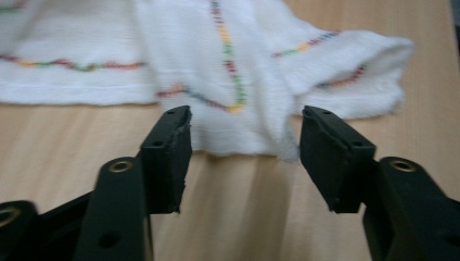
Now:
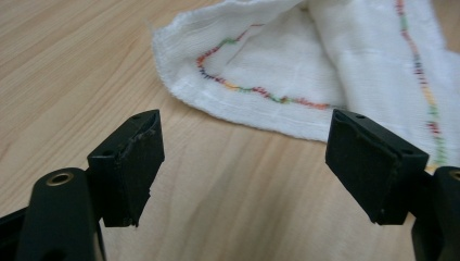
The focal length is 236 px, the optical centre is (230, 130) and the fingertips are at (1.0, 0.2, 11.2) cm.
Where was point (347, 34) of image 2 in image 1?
out of view
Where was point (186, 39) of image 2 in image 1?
out of view
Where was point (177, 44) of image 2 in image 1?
out of view
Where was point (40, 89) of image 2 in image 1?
out of view
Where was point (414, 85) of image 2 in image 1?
[210, 26]
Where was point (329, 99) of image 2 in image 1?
[142, 57]
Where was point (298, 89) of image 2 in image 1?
[108, 53]
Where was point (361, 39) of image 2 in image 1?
out of view
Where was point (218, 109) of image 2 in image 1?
[8, 92]
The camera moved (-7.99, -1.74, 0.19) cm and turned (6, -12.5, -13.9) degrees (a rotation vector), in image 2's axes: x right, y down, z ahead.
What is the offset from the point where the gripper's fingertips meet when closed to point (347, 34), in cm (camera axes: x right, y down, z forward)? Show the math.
Same point in image 1: out of view, so can't triangulate
Estimated depth ~ 16.1 cm
Right of the camera = (x - centre x) * depth / focal length = (347 - 230) * 16.1 / 236 = 8.0 cm
Down from the camera = (y - centre y) * depth / focal length = (34 - 130) * 16.1 / 236 = -6.5 cm
From the fingertips = (right, down, depth) - fingertips = (8.0, -6.5, 16.1) - (1.0, 0.2, 11.2) = (7.0, -6.7, 4.9) cm
Is that point where the fingertips would close? no
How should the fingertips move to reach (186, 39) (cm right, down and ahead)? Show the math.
Same point in image 1: out of view, so can't triangulate
Estimated depth ~ 15.6 cm
Right of the camera = (x - centre x) * depth / focal length = (186 - 230) * 15.6 / 236 = -2.9 cm
Down from the camera = (y - centre y) * depth / focal length = (39 - 130) * 15.6 / 236 = -6.0 cm
From the fingertips = (right, down, depth) - fingertips = (-2.9, -6.0, 15.6) - (1.0, 0.2, 11.2) = (-3.9, -6.2, 4.4) cm
Is that point where the fingertips would close? no
